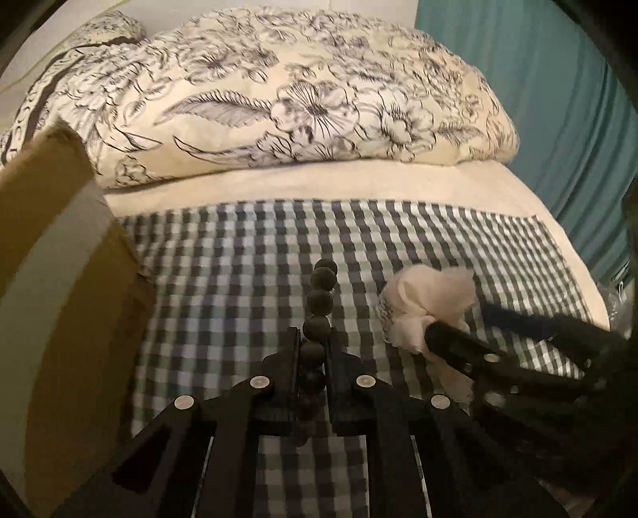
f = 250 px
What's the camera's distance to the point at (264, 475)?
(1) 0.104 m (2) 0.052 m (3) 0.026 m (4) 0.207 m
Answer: 1
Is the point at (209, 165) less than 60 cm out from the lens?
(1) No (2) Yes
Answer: 2
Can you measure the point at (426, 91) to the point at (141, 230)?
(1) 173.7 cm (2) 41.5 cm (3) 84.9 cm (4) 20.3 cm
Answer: 2
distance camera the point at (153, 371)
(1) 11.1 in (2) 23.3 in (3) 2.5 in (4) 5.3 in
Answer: 4
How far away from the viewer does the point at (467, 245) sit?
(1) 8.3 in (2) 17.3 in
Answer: 1
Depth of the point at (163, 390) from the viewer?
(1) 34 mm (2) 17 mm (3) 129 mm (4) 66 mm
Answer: 3
